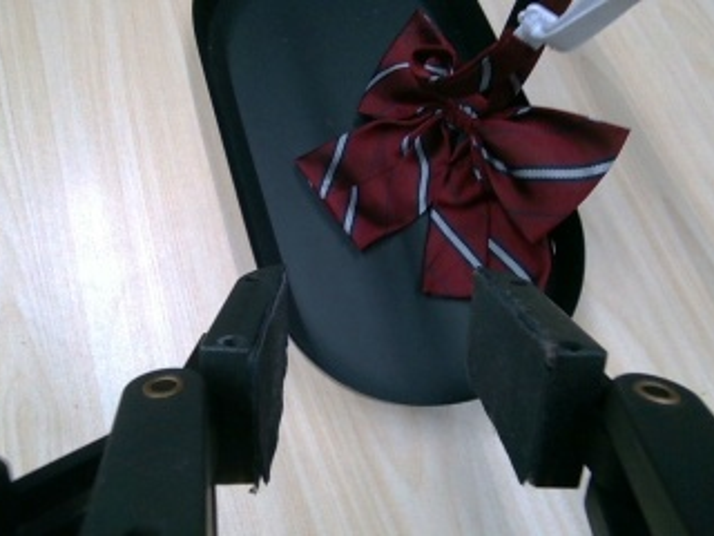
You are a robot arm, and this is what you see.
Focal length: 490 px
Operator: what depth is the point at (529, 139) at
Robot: 21.1 cm.
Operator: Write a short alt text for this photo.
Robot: Striped dark red bow on a black tray
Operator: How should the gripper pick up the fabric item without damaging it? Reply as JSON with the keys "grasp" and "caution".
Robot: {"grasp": "Pinch the gathered knot in the middle and lift slowly", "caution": "Use light force and avoid pulling on the loose ends"}
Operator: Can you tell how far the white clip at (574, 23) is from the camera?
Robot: 15.6 cm.
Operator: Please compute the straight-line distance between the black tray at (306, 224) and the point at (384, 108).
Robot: 7.5 cm.
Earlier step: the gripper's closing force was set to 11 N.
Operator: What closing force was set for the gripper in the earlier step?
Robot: The closing force was set to 11 N.
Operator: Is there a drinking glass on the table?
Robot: No, there is no drinking glass in view.
